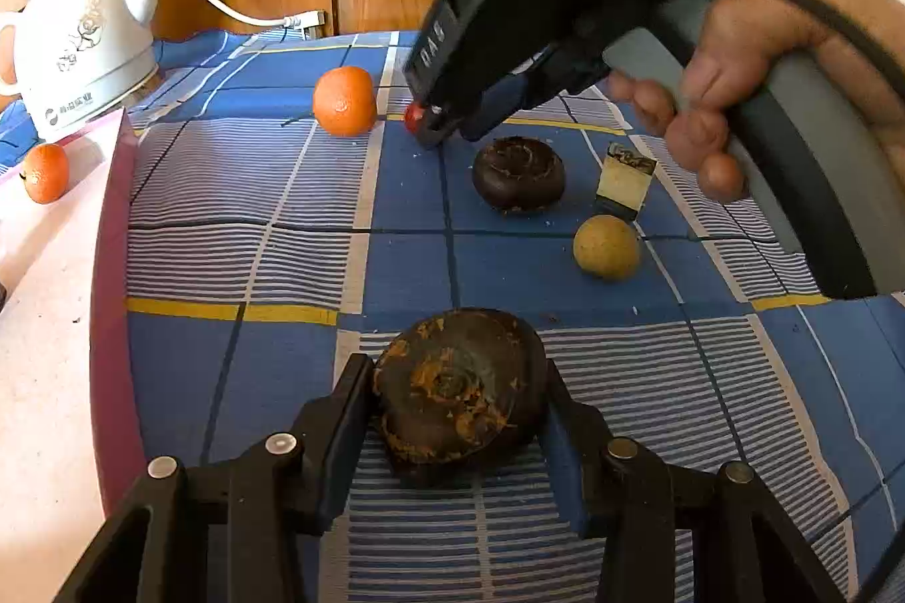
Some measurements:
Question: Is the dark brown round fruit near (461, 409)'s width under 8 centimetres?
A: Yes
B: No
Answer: A: Yes

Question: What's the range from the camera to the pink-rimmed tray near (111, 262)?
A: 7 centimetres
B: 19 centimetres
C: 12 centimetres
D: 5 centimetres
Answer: C: 12 centimetres

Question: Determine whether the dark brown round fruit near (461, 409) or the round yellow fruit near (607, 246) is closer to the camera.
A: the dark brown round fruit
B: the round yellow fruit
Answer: A: the dark brown round fruit

